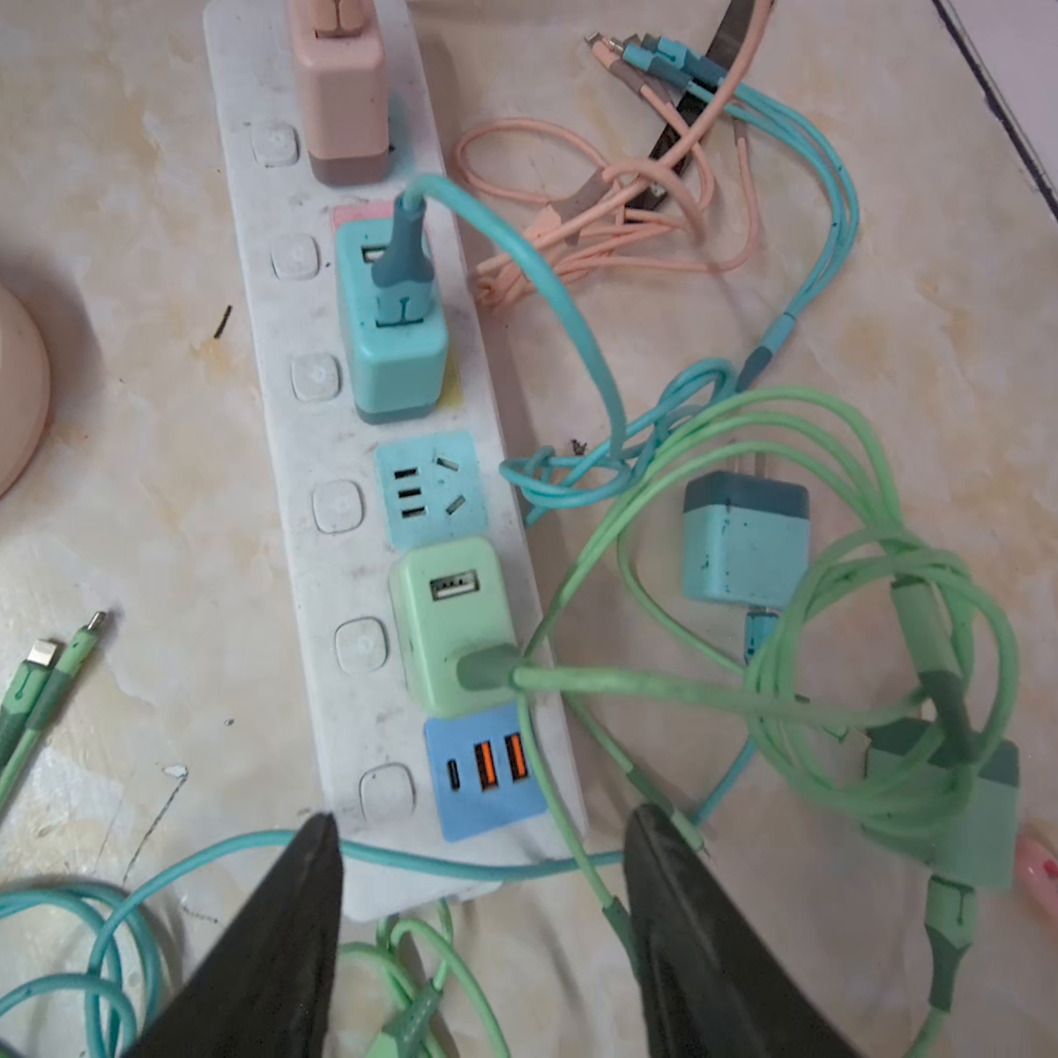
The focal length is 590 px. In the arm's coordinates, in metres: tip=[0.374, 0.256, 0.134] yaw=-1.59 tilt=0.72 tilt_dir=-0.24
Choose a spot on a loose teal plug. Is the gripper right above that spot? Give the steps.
Loose teal plug: at (741, 540)
Going straight down, the gripper lands at: (431, 759)
Error right in the picture ≈ 0.112 m
Error up in the picture ≈ 0.069 m
Picture right, in the arm's axes = (cos(yaw), sin(yaw)) = (cos(-1.59), sin(-1.59)) = (-0.019, -1.000)
Picture up, in the arm's axes = (-sin(yaw), cos(yaw)) = (1.000, -0.019)
Move = error right · picture right + error up · picture up = 0.112 · (-0.019, -1.000) + 0.069 · (1.000, -0.019) = (0.067, -0.113) m
Goal = tip + move = (0.374, 0.256) + (0.067, -0.113) = (0.441, 0.143) m
Distance to move = √(0.067² + (-0.113)²) = 0.131 m
Lined up (within 0.02 m)? 0.131 ≥ 0.02, so no
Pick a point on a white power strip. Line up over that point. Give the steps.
White power strip: at (291, 512)
Going straight down, the gripper lands at: (431, 759)
Error right in the picture ≈ -0.047 m
Error up in the picture ≈ 0.070 m
Picture right, in the arm's axes = (cos(yaw), sin(yaw)) = (cos(-1.59), sin(-1.59)) = (-0.019, -1.000)
Picture up, in the arm's axes = (-sin(yaw), cos(yaw)) = (1.000, -0.019)
Move = error right · picture right + error up · picture up = -0.047 · (-0.019, -1.000) + 0.070 · (1.000, -0.019) = (0.071, 0.046) m
Goal = tip + move = (0.374, 0.256) + (0.071, 0.046) = (0.445, 0.302) m
Distance to move = √(0.071² + 0.046²) = 0.085 m
Lined up already (within 0.02 m)? 0.085 ≥ 0.02, so no
